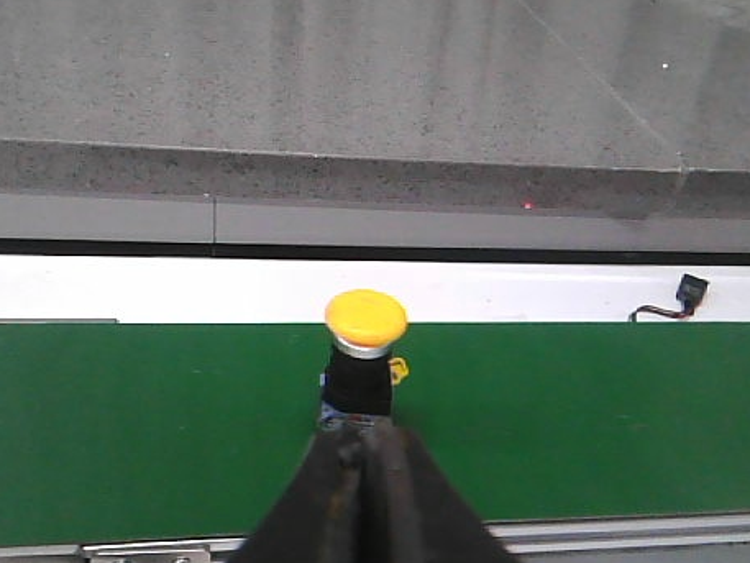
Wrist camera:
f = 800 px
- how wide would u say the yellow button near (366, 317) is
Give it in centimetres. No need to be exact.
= 4
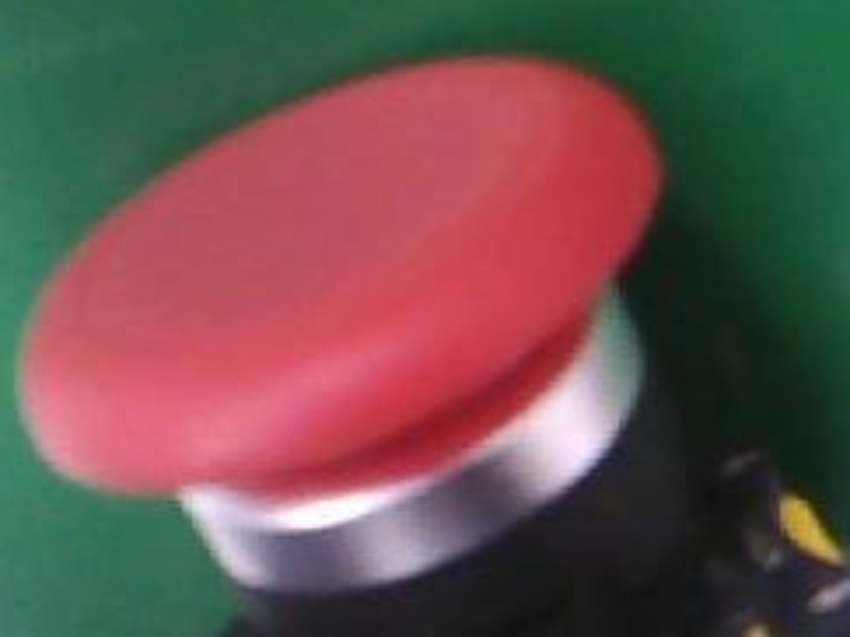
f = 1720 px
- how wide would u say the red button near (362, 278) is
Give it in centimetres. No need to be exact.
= 4
